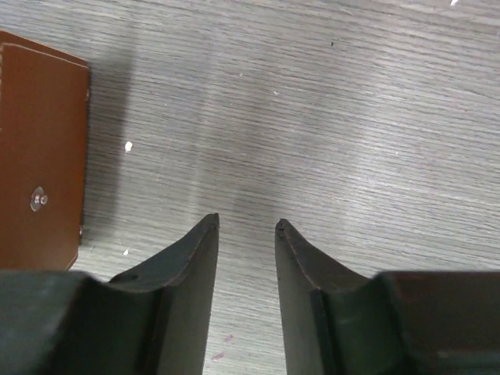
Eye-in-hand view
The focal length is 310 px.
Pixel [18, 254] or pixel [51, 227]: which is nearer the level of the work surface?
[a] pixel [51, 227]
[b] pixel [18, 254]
a
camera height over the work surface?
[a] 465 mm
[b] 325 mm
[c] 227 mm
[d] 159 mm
d
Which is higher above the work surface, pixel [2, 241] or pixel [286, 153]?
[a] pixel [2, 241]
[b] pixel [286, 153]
a
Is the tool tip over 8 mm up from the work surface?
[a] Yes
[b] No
a
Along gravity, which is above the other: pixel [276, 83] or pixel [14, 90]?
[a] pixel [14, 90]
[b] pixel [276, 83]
a
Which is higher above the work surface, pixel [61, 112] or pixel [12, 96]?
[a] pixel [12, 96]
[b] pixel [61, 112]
a
